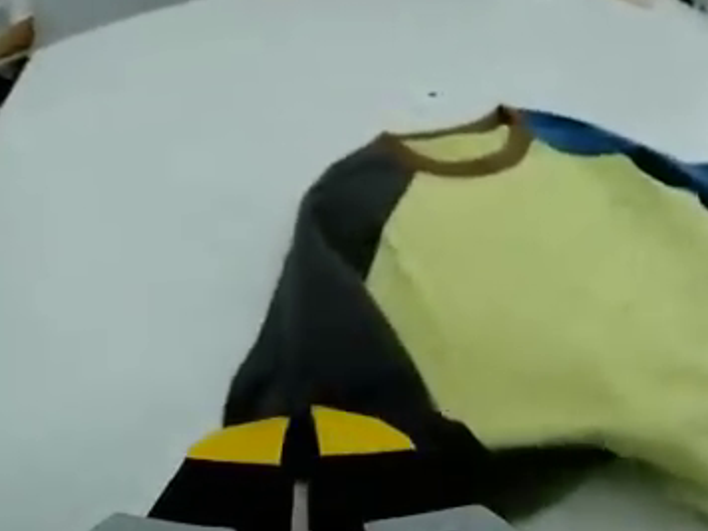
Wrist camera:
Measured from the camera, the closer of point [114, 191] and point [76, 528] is point [76, 528].
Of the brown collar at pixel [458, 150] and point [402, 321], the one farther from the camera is the brown collar at pixel [458, 150].
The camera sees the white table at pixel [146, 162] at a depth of 31.3 centimeters.
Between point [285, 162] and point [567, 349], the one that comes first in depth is point [567, 349].
